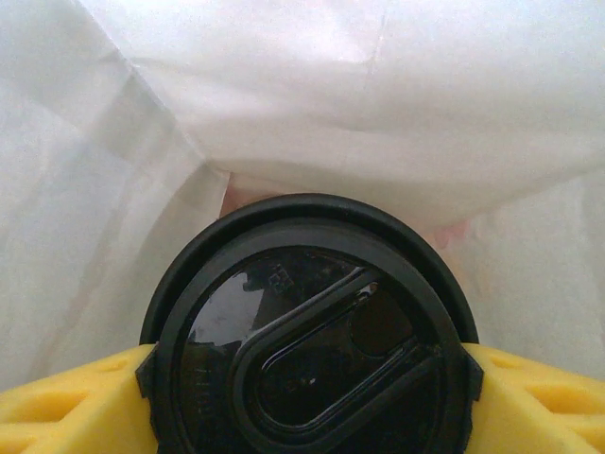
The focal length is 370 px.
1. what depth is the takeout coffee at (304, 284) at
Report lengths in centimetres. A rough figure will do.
roughly 8 centimetres
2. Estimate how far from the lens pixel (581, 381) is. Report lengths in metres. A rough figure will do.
roughly 0.07 metres
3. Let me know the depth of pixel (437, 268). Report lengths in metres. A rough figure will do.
roughly 0.09 metres
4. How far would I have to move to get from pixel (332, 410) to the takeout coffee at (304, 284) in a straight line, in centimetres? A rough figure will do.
roughly 3 centimetres
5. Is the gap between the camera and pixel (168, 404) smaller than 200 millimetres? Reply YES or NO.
YES
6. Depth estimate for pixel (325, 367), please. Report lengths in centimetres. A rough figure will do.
roughly 8 centimetres
